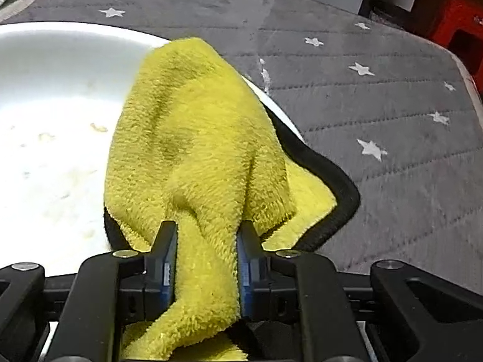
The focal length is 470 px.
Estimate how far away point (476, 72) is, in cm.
178.4
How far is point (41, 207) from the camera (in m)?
0.20
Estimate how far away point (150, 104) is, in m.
0.17
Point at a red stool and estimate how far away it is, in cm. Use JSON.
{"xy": [465, 30], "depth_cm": 174.5}
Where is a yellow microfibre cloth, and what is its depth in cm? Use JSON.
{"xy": [196, 156], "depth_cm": 14.7}
